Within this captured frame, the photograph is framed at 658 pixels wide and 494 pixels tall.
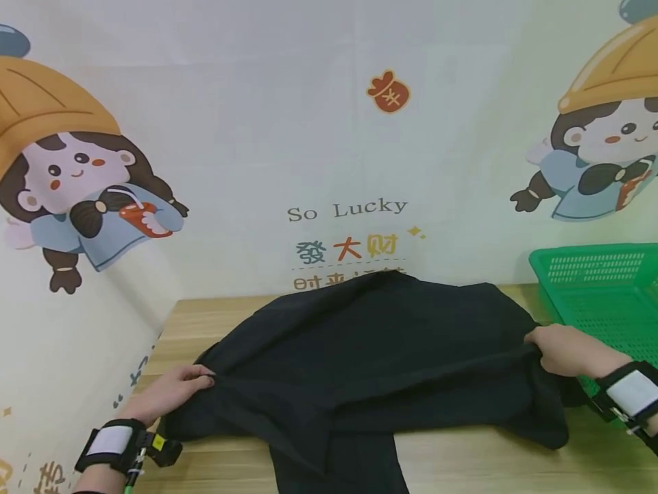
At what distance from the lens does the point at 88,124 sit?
53.4cm

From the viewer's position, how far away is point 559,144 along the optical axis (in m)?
0.52

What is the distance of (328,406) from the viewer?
1.704ft

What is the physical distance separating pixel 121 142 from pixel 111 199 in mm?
121

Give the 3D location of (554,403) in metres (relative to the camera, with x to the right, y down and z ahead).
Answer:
(0.314, 0.242, 0.471)

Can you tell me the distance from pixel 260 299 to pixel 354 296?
22.9 cm

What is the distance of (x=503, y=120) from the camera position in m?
0.52

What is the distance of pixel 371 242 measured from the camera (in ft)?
2.30

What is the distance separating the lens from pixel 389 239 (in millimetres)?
693

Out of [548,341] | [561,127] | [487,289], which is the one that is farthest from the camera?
[487,289]

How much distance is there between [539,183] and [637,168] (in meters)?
0.14

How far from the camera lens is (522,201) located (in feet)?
1.94

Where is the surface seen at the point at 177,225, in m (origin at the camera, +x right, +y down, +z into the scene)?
(-0.273, -0.043, 0.666)

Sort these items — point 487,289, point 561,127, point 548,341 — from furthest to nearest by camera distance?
point 487,289
point 561,127
point 548,341

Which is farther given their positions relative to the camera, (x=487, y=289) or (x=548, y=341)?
(x=487, y=289)

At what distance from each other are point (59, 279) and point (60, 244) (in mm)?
56

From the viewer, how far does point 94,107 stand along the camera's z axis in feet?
1.70

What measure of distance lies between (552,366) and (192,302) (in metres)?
0.69

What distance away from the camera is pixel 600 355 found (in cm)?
38.7

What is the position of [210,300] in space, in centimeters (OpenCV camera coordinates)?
(-25.8, 13.0, 80.0)

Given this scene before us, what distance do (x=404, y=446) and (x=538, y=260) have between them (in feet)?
1.34

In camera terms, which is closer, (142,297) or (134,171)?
(134,171)

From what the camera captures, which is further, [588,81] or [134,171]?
[134,171]
